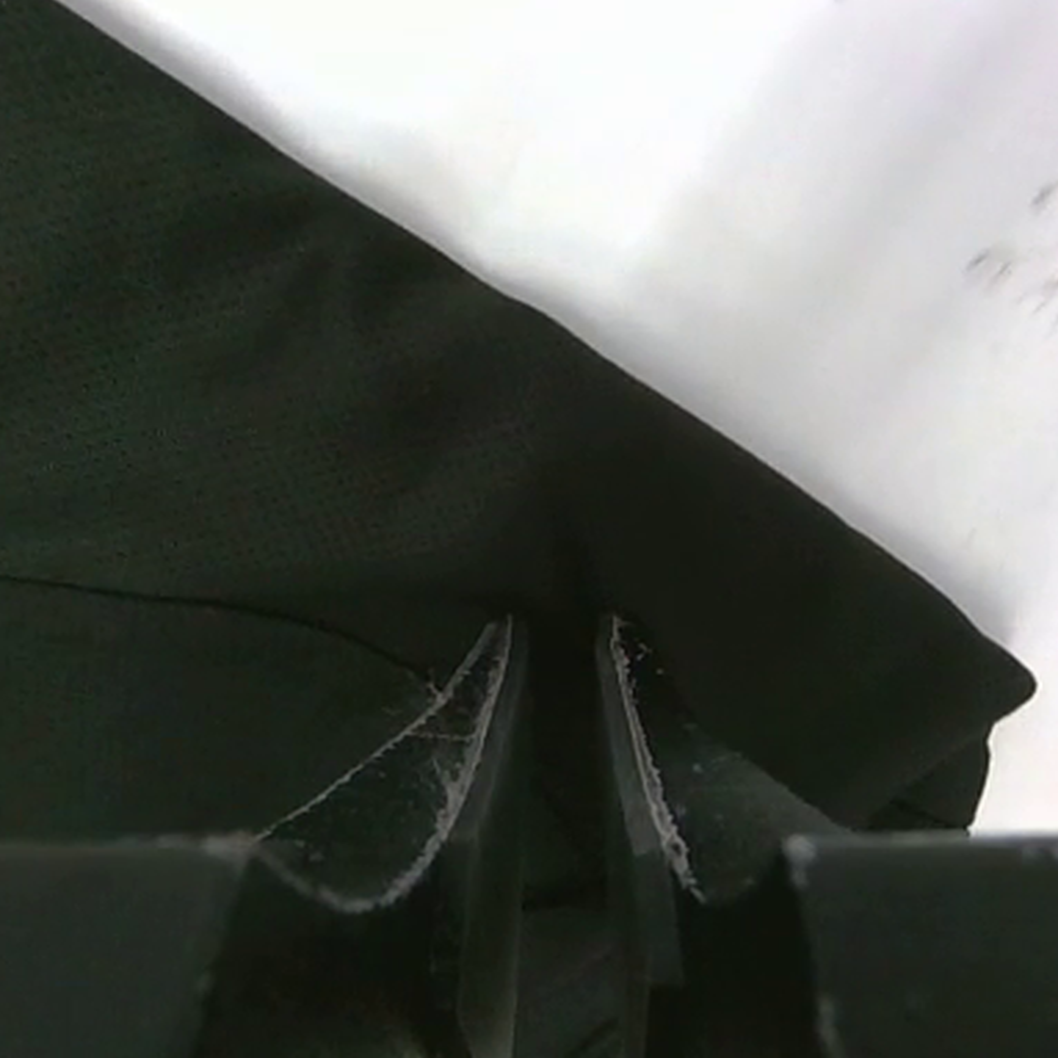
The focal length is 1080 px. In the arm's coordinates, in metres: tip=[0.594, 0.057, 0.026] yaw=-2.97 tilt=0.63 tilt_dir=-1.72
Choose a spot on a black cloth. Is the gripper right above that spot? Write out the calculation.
Black cloth: at (122, 468)
Going straight down, the gripper lands at: (561, 647)
Offset right in the picture ≈ -0.054 m
Offset up in the picture ≈ 0.028 m
Picture right, in the arm's axes = (cos(yaw), sin(yaw)) = (cos(-2.97), sin(-2.97)) = (-0.985, -0.171)
Picture up, in the arm's axes = (-sin(yaw), cos(yaw)) = (0.171, -0.985)
Move = offset right × picture right + offset up × picture up = -0.054 × (-0.985, -0.171) + 0.028 × (0.171, -0.985) = (0.058, -0.018) m
Goal = tip + move = (0.594, 0.057) + (0.058, -0.018) = (0.652, 0.039) m
Length of the move = √(0.058² + (-0.018)²) = 0.061 m
Lined up (within 0.02 m)? 0.061 ≥ 0.02, so no
